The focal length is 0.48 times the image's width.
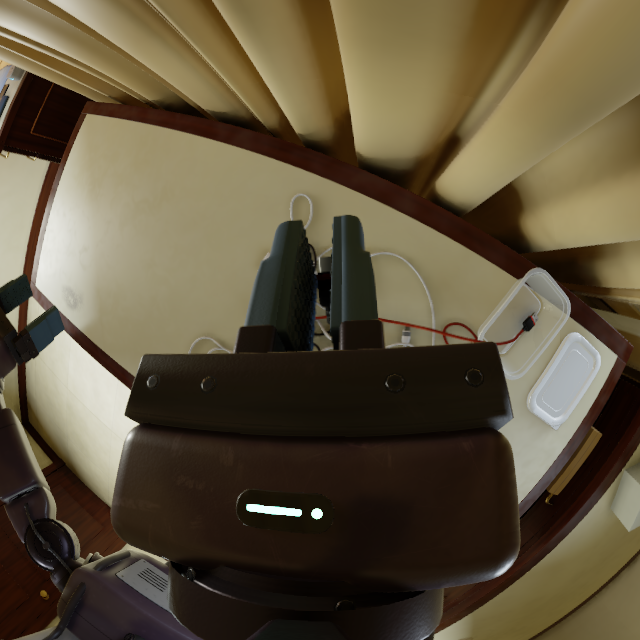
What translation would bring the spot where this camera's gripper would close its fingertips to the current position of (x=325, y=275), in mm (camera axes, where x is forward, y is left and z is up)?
(7, 0, -9)

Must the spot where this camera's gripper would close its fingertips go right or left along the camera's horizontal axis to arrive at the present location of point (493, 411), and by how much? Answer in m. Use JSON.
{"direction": "right", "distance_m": 0.034}

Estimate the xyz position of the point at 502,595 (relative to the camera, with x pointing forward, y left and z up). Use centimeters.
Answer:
(43.6, -45.0, -67.9)

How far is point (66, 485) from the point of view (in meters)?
1.629

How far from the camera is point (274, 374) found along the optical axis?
2.69 inches

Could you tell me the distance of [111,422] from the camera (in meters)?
1.537

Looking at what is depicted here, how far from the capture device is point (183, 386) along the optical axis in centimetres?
7.0

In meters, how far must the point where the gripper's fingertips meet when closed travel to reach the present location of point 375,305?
0.053

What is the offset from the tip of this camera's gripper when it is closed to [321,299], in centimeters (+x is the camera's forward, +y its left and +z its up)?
(1.0, 0.1, -1.9)

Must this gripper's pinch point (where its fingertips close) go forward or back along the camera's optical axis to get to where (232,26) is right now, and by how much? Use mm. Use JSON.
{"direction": "forward", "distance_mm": 28}

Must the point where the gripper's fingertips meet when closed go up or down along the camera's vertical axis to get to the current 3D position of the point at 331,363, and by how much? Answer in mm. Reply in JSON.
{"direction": "down", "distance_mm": 38}

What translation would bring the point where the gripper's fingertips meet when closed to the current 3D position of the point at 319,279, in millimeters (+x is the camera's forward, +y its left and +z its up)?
(9, 2, -10)

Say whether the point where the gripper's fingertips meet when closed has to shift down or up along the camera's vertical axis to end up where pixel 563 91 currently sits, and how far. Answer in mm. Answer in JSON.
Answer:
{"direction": "up", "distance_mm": 87}

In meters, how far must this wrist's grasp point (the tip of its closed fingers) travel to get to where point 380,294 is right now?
0.277

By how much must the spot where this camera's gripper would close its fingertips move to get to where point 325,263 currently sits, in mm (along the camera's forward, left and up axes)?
(8, 0, -3)

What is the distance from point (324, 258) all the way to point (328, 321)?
29 mm

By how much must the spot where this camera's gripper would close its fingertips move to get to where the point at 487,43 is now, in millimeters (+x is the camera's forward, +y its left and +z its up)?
(3, -118, 169)

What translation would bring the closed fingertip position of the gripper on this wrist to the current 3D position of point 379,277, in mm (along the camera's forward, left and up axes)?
(263, -76, 27)
